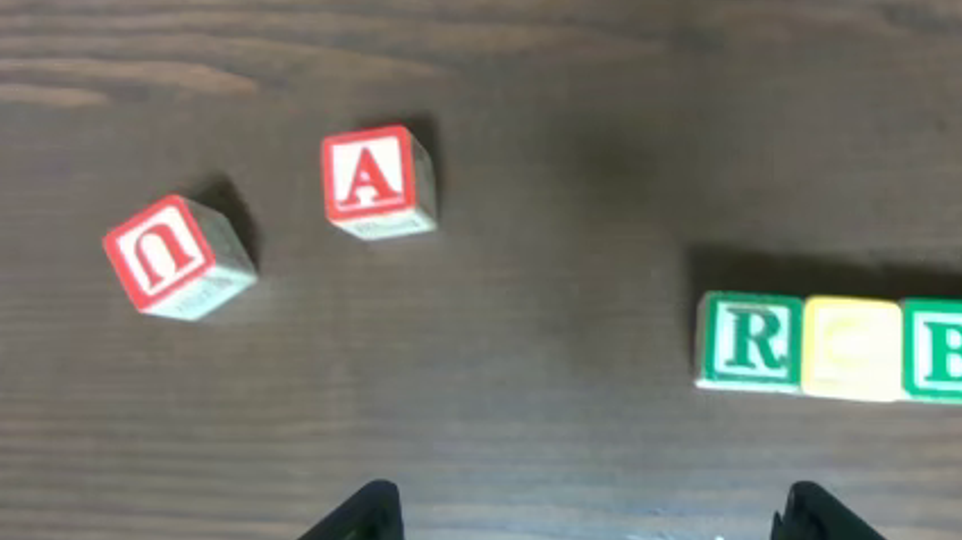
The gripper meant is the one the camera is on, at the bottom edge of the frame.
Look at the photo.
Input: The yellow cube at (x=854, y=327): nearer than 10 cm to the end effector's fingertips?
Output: No
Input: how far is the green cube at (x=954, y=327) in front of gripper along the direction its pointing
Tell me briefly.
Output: 12.4 cm ahead.
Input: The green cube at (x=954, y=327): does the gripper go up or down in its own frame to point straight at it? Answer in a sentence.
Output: For pointing at the green cube at (x=954, y=327), the required vertical shift in the gripper frame is down.
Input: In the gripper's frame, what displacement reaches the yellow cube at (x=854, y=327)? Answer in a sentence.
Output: It's 8.4 cm to the right, 4.6 cm down and 12.5 cm forward in the gripper's frame.
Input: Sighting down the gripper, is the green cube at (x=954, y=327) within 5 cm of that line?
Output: No
